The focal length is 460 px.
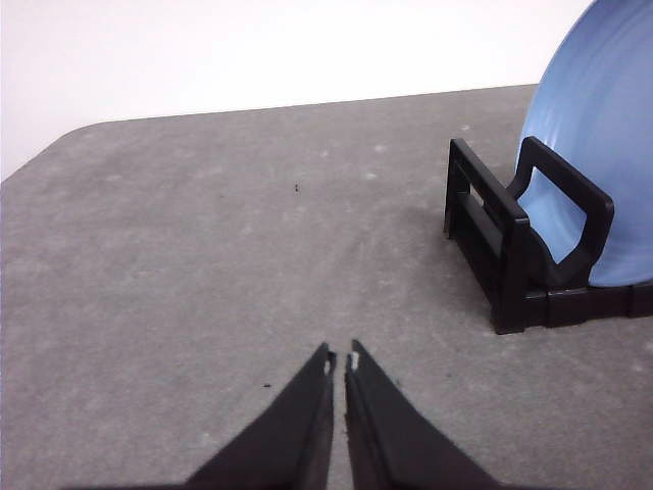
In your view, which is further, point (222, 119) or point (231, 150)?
point (222, 119)

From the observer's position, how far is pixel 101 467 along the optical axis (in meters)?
0.23

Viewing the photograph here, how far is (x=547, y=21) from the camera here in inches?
25.71

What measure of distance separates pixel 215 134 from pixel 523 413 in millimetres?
522

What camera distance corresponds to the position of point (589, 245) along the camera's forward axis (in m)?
0.27

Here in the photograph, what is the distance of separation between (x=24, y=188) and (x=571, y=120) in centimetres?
55.8

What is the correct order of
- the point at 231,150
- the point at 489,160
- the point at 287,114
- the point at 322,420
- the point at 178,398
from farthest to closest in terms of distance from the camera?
the point at 287,114
the point at 231,150
the point at 489,160
the point at 178,398
the point at 322,420

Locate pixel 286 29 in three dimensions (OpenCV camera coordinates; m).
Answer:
(-0.074, -0.300, 0.650)

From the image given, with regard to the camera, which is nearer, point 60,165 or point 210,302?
point 210,302

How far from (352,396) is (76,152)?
0.64 m

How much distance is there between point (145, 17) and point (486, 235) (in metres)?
0.58

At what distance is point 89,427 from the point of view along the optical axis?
249 millimetres

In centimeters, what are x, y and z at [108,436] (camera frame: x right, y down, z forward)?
(-12.0, 10.0, 24.3)

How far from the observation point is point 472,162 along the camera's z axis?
30.3cm

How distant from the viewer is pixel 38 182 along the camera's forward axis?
538 millimetres

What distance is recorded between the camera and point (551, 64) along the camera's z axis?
1.141 ft

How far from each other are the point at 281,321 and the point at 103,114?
565 millimetres

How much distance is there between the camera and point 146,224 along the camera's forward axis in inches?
16.96

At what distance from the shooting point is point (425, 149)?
524mm

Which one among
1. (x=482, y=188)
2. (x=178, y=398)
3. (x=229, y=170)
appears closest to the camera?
(x=178, y=398)

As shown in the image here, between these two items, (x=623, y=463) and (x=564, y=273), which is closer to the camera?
(x=623, y=463)

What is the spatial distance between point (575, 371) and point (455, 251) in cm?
12.6

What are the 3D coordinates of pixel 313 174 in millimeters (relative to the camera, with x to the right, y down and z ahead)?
(-28, -75, 495)
